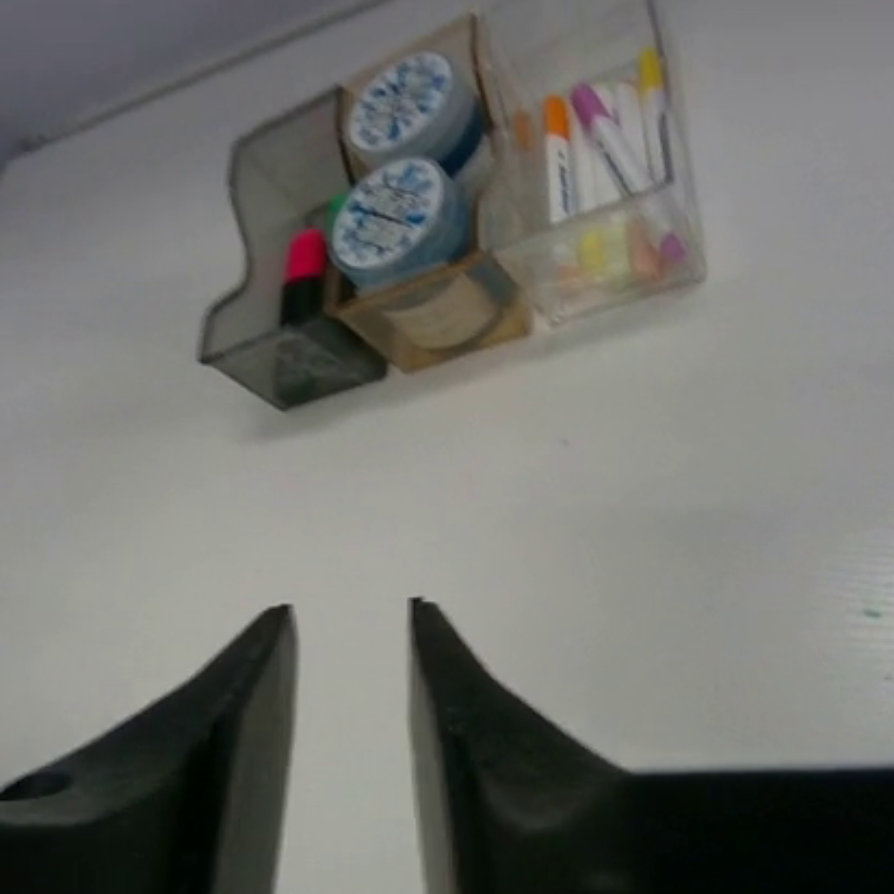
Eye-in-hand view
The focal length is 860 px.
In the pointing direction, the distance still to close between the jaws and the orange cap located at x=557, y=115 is 36 centimetres.
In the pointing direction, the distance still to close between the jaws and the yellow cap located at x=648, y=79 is 35 centimetres.
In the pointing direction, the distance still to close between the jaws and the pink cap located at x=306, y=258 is 35 centimetres.
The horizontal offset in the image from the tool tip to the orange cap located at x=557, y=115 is 10 centimetres right.
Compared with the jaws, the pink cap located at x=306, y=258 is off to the left.
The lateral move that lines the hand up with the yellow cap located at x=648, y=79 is 14 centimetres right.
